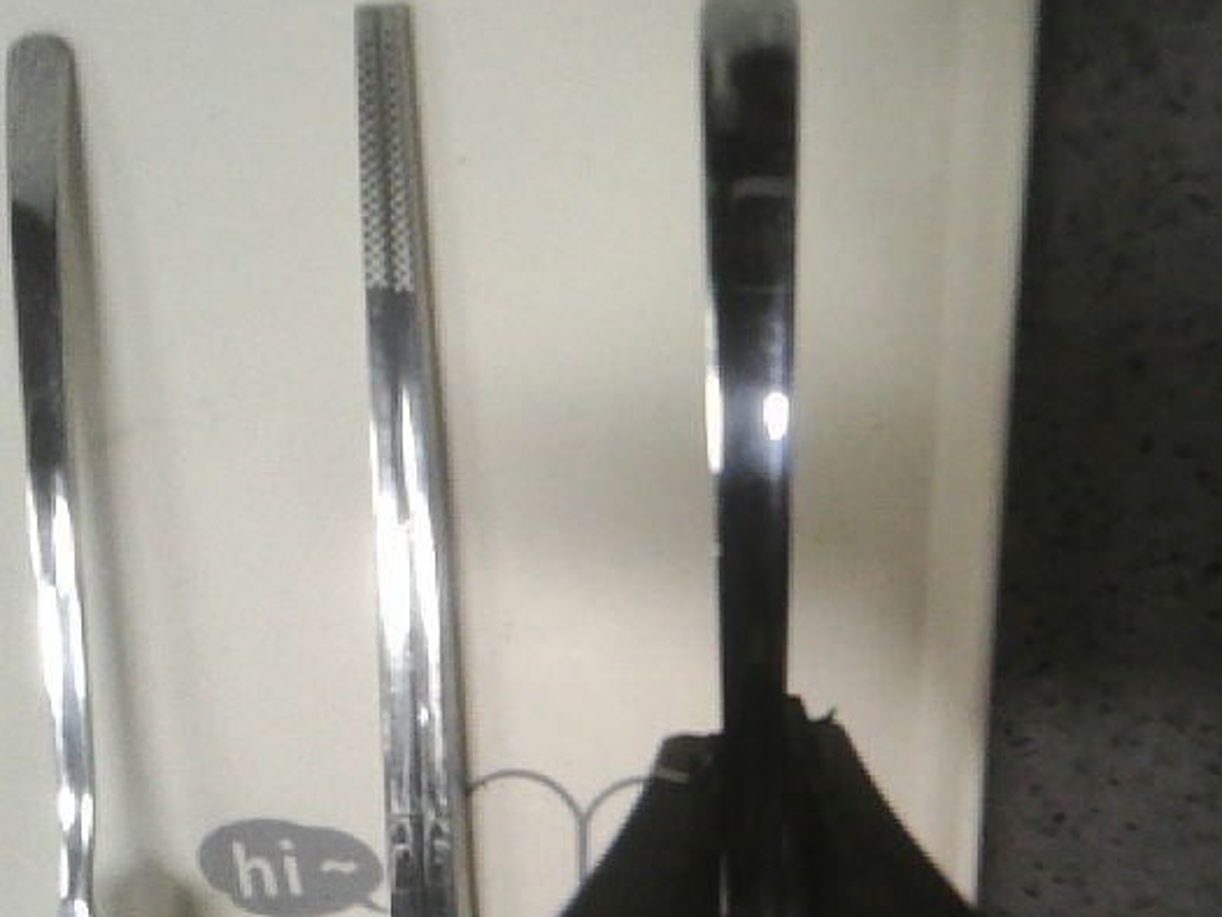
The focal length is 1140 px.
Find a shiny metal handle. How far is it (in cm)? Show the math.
Pixel: (38, 96)
Opposite edges: (39, 35), (61, 889)
Apparent span = √((61 - 39)² + (889 - 35)²) = 854 px
True span ≈ 13.6 cm
Depth = focal length × true span / apparent span = 1140 × 13.6 / 854 = 18.2 cm
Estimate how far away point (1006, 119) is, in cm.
15.7
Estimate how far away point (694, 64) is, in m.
0.17
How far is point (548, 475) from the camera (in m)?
0.18
